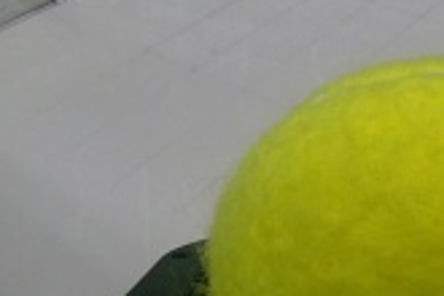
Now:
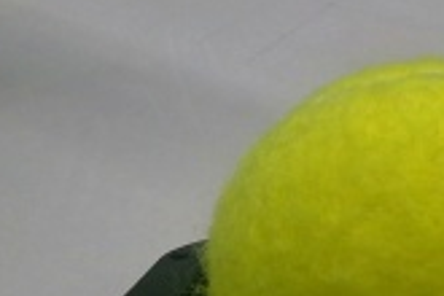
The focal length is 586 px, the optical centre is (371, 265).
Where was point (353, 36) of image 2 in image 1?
hidden
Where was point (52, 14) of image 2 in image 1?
[1, 153]
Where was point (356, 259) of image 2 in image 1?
moved
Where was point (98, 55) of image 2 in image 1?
[48, 233]
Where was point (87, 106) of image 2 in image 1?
out of view
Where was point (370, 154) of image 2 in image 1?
moved
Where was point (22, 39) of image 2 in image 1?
out of view
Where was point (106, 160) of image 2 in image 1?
out of view
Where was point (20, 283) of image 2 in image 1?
out of view
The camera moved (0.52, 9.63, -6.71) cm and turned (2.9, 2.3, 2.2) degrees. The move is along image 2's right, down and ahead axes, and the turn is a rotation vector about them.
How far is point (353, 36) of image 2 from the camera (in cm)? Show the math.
Same point in image 1: hidden, so can't triangulate
Depth by eye ≈ 27.5 cm
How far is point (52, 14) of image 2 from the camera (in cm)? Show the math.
Same point in image 1: (1, 153)
Lens distortion: small
Corrected for the turn = (1, 153) rotated by (-2.9, -2.3, -2.2) degrees = (-33, 196)
Disparity in y = 196 − 14 = 182 px
Pixels from centre = 196 − 265 = -69 px
Depth = (focal length × move down − pixels from centre × move ahead) / disparity = (586 × 9.63 − (-69) × (-6.71)) / 182 = (5643.18 − 462.99) / 182 = 5180.19 / 182 = 28.5 cm
